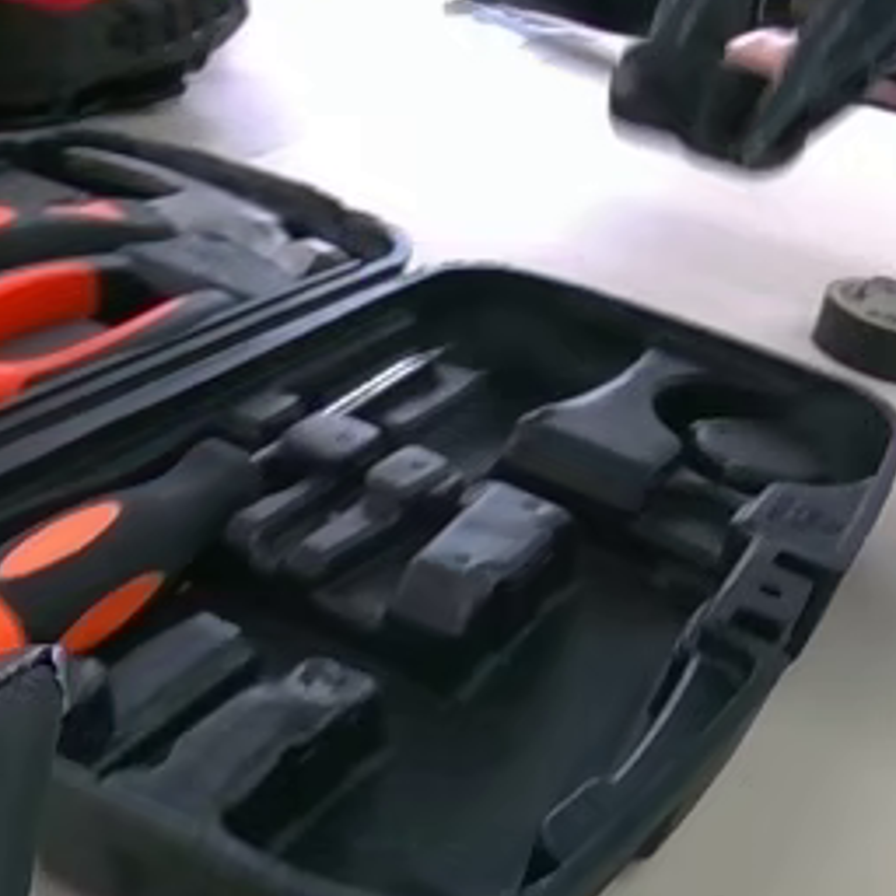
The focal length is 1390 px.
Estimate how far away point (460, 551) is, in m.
0.261
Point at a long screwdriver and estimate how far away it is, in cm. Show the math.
Pixel: (78, 575)
Edges: (75, 508), (136, 618)
Span in the image = sqrt((136 - 75)^2 + (618 - 508)^2) = 126 px
Actual span: about 2.3 cm
Depth = focal length * actual span / span in the image = 1390 * 2.3 / 126 = 25.4 cm
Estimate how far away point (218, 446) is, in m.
0.280
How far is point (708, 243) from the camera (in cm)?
52.5
